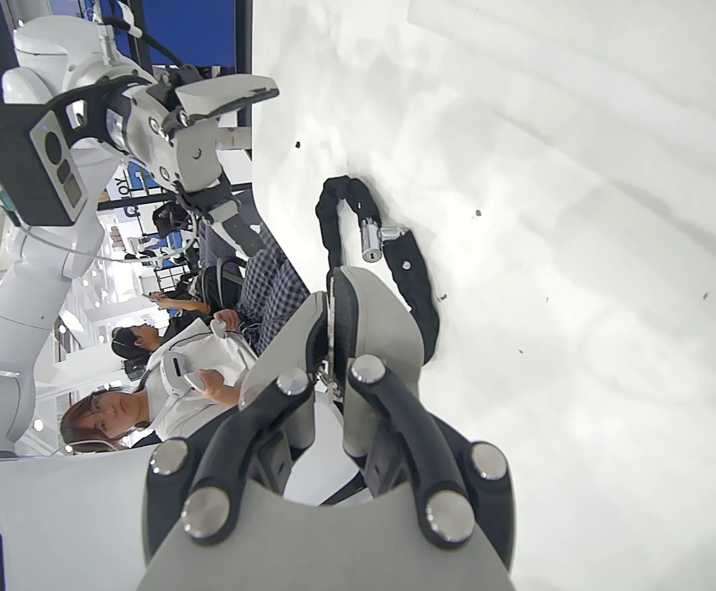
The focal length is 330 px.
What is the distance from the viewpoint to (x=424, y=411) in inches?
3.02

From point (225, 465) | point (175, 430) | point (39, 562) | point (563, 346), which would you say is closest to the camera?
point (225, 465)

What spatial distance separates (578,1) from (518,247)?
133mm

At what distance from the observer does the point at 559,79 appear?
0.465 feet

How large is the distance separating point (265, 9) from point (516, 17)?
396 mm

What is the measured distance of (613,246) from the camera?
17.5 cm

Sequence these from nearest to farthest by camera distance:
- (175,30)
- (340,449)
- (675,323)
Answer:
(675,323) → (340,449) → (175,30)

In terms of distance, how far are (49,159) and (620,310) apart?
32.9cm

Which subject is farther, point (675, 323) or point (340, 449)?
point (340, 449)

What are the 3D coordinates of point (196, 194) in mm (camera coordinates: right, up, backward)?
(-131, 80, -249)

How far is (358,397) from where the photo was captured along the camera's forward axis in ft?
0.275

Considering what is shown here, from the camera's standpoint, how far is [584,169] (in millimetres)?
176

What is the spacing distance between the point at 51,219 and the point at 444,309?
11.57 inches

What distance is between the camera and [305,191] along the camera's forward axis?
0.450m

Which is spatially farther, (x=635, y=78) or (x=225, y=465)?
(x=635, y=78)

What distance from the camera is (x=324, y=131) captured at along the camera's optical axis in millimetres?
371

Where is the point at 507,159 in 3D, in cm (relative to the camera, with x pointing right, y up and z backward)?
(9.6, 8.8, -21.0)

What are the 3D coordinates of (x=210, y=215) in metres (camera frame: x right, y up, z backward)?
(-0.121, 0.065, -0.255)

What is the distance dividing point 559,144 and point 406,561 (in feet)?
0.696

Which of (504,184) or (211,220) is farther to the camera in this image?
(211,220)

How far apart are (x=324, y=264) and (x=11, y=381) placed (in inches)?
19.02

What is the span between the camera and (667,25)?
4.22 inches

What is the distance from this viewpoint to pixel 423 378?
35.1cm
